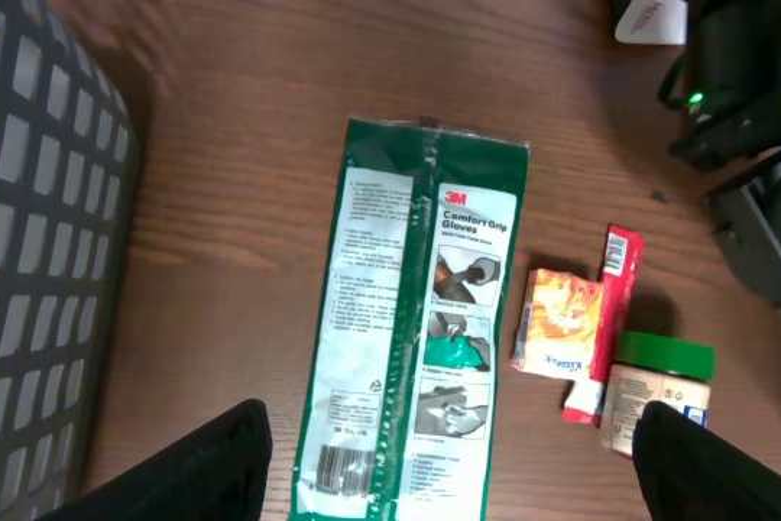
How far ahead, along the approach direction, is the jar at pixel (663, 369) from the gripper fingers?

17.6 cm.

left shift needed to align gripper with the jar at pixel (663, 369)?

No.

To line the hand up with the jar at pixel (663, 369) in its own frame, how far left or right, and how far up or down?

Right 14.2 cm / down 12.9 cm.

